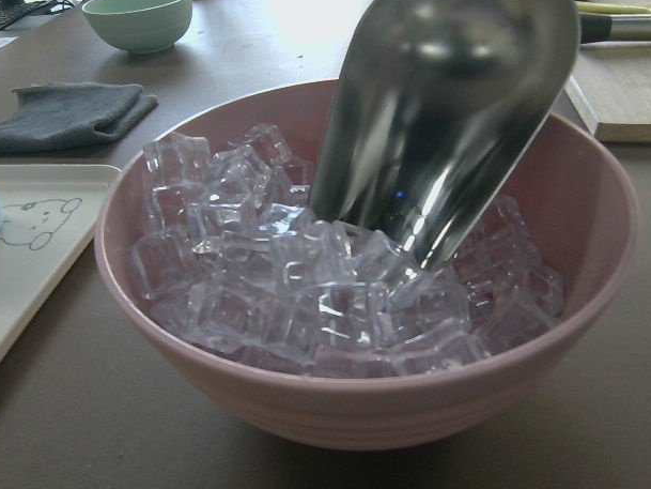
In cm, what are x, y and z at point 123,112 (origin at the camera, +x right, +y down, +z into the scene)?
(-19.3, -12.6, 47.9)

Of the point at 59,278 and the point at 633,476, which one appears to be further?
the point at 59,278

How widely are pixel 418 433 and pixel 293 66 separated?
0.494 m

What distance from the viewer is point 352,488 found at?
0.197 m

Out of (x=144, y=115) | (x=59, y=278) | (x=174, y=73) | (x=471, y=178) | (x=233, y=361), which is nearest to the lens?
(x=233, y=361)

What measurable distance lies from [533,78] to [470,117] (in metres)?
0.026

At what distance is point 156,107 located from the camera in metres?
0.502

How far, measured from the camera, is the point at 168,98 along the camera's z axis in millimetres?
517

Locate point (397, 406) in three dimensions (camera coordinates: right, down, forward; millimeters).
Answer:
(18, 41, 127)

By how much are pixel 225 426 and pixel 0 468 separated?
0.318 feet

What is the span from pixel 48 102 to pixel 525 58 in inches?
18.89

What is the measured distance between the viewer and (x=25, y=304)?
0.948ft

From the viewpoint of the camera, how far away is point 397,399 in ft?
0.407

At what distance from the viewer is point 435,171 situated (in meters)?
0.198

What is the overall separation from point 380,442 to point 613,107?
0.371 meters

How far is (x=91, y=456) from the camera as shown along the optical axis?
0.706 ft

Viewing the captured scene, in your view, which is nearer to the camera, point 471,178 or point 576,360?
point 471,178

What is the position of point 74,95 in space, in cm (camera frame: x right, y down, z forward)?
(-25.5, -15.1, 50.9)

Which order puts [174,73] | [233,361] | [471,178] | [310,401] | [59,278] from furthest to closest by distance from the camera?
[174,73] → [59,278] → [471,178] → [233,361] → [310,401]

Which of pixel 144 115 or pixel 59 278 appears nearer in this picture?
pixel 59 278

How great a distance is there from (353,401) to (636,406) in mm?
161

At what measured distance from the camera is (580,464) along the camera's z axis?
19.7cm

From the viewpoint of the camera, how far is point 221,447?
214 mm
